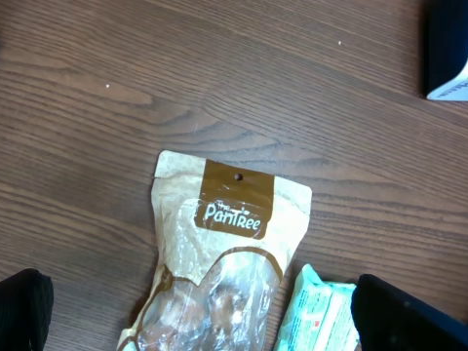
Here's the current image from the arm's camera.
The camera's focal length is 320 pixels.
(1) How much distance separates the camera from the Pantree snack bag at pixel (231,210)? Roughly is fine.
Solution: 0.28 m.
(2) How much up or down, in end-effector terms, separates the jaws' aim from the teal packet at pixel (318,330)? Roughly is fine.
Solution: Down 0.18 m.
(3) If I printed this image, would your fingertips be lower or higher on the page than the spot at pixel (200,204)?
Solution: Lower.
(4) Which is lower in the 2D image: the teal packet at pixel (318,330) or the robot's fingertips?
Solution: The teal packet at pixel (318,330).
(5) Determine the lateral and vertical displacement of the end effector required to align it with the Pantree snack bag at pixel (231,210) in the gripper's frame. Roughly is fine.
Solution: Right 0.03 m, down 0.08 m.
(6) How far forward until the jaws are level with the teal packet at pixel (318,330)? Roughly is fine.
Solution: 0.13 m.
